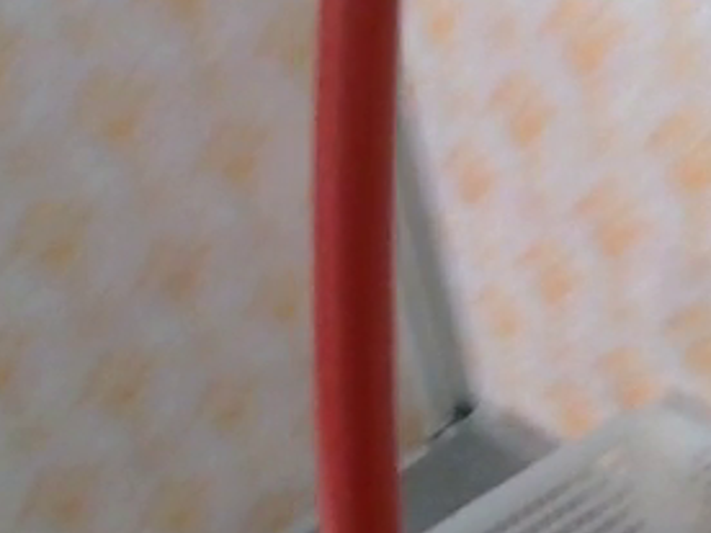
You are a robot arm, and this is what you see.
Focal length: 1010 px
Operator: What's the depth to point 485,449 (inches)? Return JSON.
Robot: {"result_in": 32}
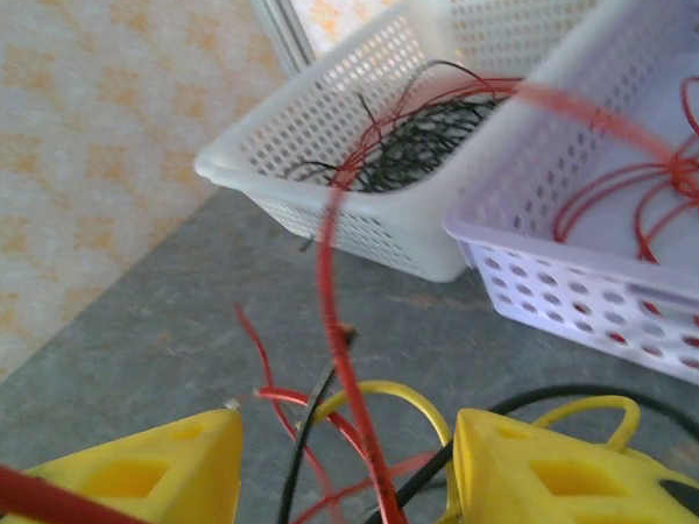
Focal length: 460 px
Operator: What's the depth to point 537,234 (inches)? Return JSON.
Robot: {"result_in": 12}
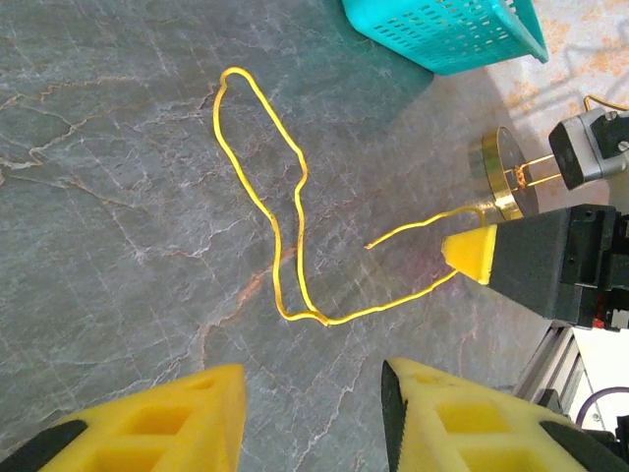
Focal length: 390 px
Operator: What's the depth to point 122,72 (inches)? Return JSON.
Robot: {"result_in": 7}
